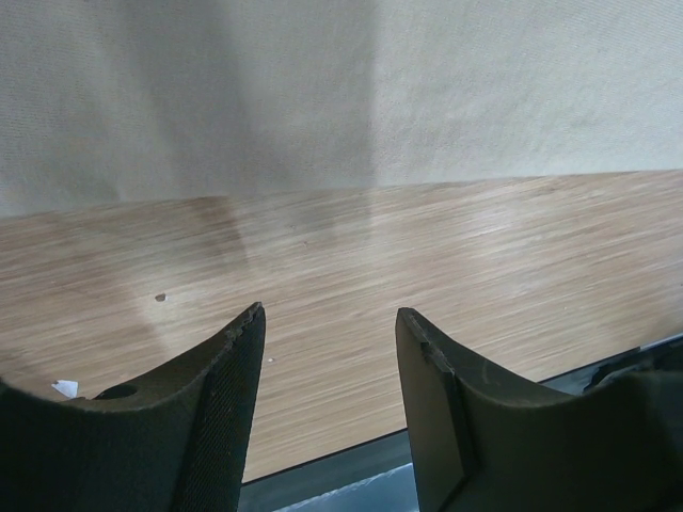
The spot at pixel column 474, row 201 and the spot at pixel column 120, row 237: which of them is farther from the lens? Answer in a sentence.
The spot at pixel column 474, row 201 sits farther back.
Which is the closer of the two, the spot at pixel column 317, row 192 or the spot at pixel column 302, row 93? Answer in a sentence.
The spot at pixel column 302, row 93 is nearer.
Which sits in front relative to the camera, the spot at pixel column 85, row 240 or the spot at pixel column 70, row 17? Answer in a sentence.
Pretty sure it's the spot at pixel column 70, row 17.
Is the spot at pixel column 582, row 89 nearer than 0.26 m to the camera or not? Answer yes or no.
yes
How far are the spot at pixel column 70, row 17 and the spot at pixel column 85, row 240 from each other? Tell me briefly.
Around 0.066 m, point to point.
